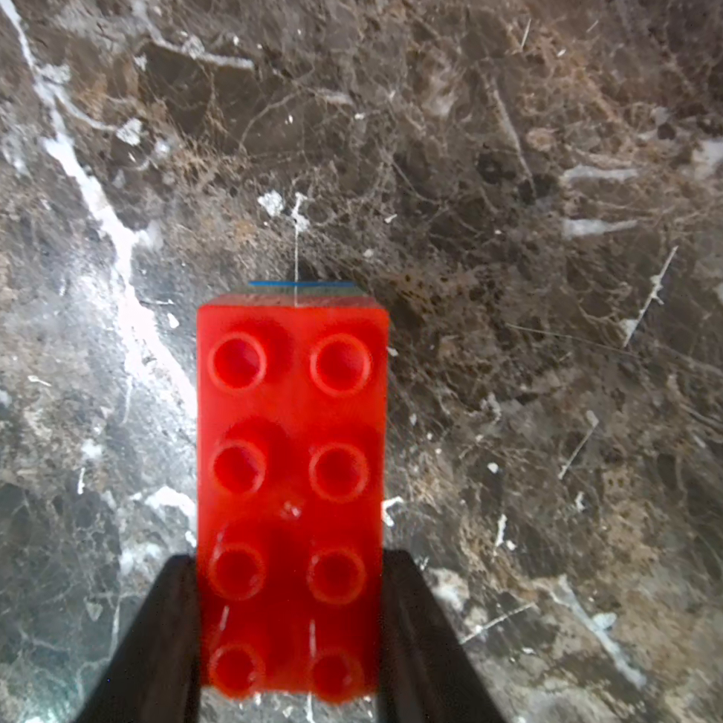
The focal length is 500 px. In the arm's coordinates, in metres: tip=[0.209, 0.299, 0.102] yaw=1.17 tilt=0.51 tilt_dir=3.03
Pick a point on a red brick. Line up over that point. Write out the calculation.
Red brick: pixel (292, 454)
Going straight down, the gripper lands at: (292, 579)
Gap right in the picture ≈ 0.002 m
Gap up in the picture ≈ 0.026 m
Picture right, in the arm's axes = (cos(yaw), sin(yaw)) = (cos(1.17), sin(1.17)) = (0.390, 0.921)
Picture up, in the arm's axes = (-sin(yaw), cos(yaw)) = (-0.921, 0.390)
Move = gap right × picture right + gap up × picture up = 0.002 × (0.390, 0.921) + 0.026 × (-0.921, 0.390) = (-0.023, 0.012) m
Target = tip + move = (0.209, 0.299) + (-0.023, 0.012) = (0.186, 0.311) m
Distance to move = √((-0.023)² + 0.012²) = 0.026 m
Lined up to begin with (within 0.02 m)? 0.026 ≥ 0.02, so no
